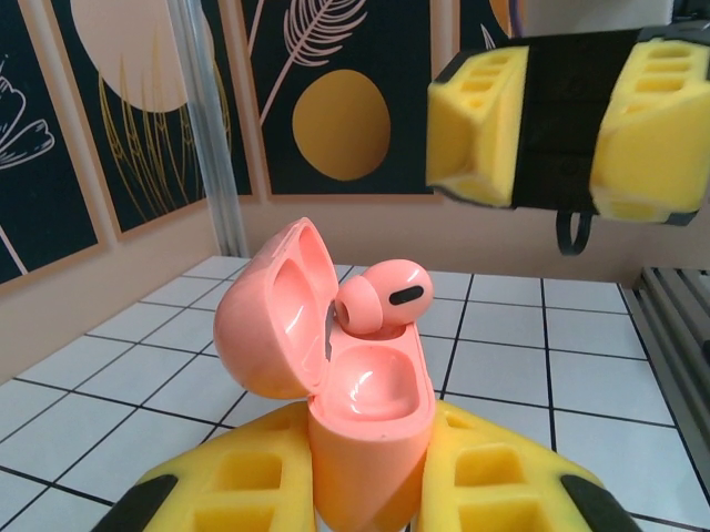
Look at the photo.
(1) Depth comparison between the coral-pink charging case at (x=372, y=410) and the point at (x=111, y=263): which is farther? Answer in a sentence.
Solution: Of the pair the coral-pink charging case at (x=372, y=410) and the point at (x=111, y=263), the one farther out is the point at (x=111, y=263).
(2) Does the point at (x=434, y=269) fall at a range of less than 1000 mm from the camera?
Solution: Yes.
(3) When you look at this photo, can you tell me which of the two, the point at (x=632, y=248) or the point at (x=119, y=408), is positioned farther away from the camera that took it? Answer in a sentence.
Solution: Between the point at (x=632, y=248) and the point at (x=119, y=408), the one lying at greater depth is the point at (x=632, y=248).
